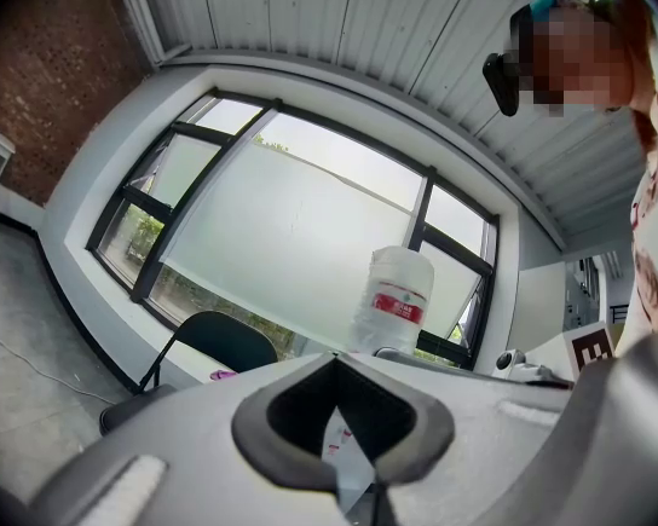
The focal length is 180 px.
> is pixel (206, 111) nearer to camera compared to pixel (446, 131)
Nope
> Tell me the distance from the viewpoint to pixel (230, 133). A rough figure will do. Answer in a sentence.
The camera's distance to pixel (230, 133) comes out to 1.4 meters.
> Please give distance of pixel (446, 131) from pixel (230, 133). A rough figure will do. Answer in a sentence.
The actual distance between pixel (446, 131) and pixel (230, 133) is close to 1.9 meters.
